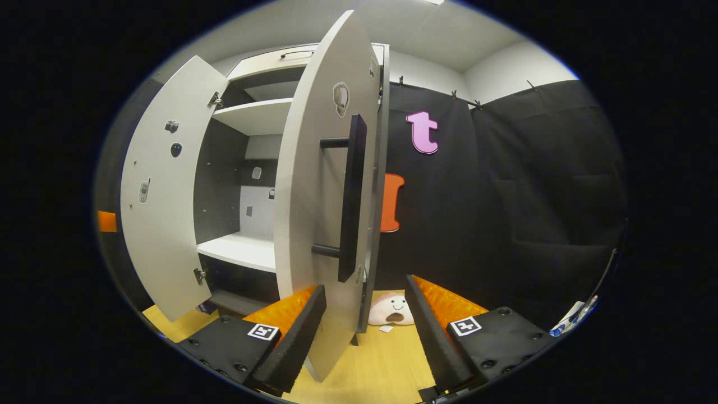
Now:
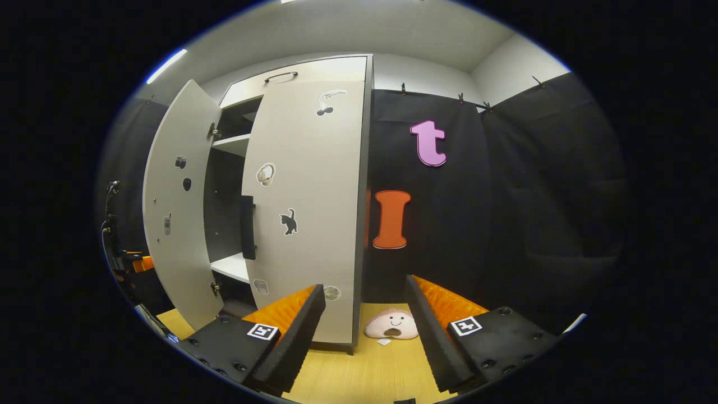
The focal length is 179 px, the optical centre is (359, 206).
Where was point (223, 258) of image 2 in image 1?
[212, 239]
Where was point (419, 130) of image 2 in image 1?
[415, 119]
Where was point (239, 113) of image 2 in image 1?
[244, 87]
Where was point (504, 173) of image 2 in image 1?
[491, 164]
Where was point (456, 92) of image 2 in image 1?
[450, 89]
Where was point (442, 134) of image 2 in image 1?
[435, 125]
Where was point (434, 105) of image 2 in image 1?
[428, 99]
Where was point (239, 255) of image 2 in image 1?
[230, 236]
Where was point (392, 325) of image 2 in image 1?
[395, 309]
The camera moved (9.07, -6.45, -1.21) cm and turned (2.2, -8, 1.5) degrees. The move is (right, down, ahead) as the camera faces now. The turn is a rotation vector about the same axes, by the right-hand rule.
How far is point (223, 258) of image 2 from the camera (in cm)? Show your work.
Same point in image 1: (212, 239)
Lens distortion: too large to triangulate
Estimated depth ≈ 51.2 cm
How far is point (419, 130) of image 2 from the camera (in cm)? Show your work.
Same point in image 1: (415, 119)
Lens distortion: too large to triangulate
Estimated depth ≈ 86.0 cm
